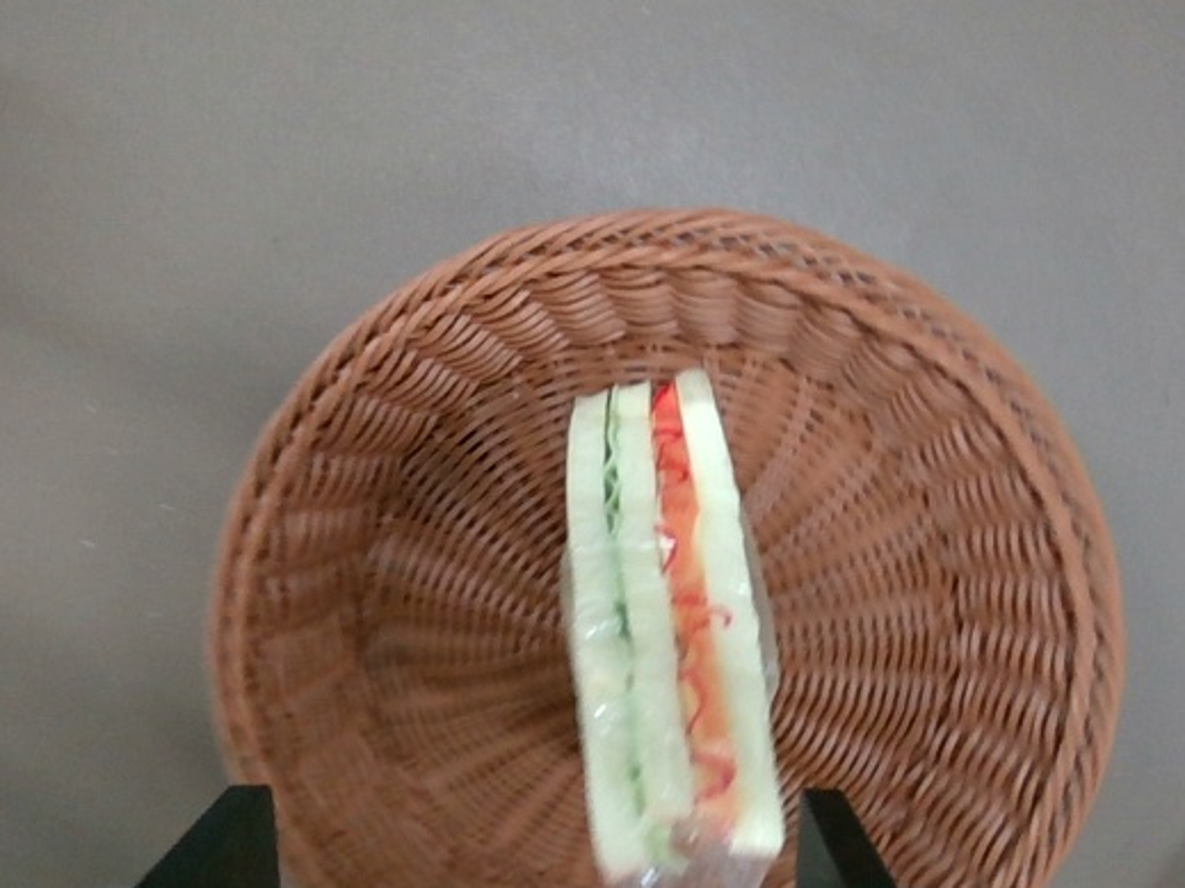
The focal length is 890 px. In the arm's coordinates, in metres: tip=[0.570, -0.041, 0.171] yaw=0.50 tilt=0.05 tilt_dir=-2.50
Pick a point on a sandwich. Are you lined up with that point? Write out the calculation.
Sandwich: at (670, 647)
Going straight down, the gripper lands at: (574, 668)
Gap right in the image ≈ 0.025 m
Gap up in the image ≈ 0.006 m
Image right, in the arm's axes = (cos(yaw), sin(yaw)) = (cos(0.50), sin(0.50)) = (0.878, 0.479)
Image up, in the arm's axes = (-sin(yaw), cos(yaw)) = (-0.479, 0.878)
Move = gap right * image right + gap up * image up = 0.025 * (0.878, 0.479) + 0.006 * (-0.479, 0.878) = (0.019, 0.017) m
Goal = tip + move = (0.570, -0.041) + (0.019, 0.017) = (0.589, -0.024) m
Distance to move = sqrt(0.019^2 + 0.017^2) = 0.025 m
Lined up (within 0.02 m)? 0.025 >= 0.02, so no
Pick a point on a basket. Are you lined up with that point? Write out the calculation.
Basket: at (332, 439)
Going straight down, the gripper lands at: (574, 668)
Gap right in the image ≈ -0.081 m
Gap up in the image ≈ 0.057 m
Image right, in the arm's axes = (cos(yaw), sin(yaw)) = (cos(0.50), sin(0.50)) = (0.878, 0.479)
Image up, in the arm's axes = (-sin(yaw), cos(yaw)) = (-0.479, 0.878)
Move = gap right * image right + gap up * image up = -0.081 * (0.878, 0.479) + 0.057 * (-0.479, 0.878) = (-0.098, 0.011) m
Goal = tip + move = (0.570, -0.041) + (-0.098, 0.011) = (0.472, -0.030) m
Distance to move = sqrt((-0.098)^2 + 0.011^2) = 0.099 m
Lined up (within 0.02 m)? 0.099 >= 0.02, so no
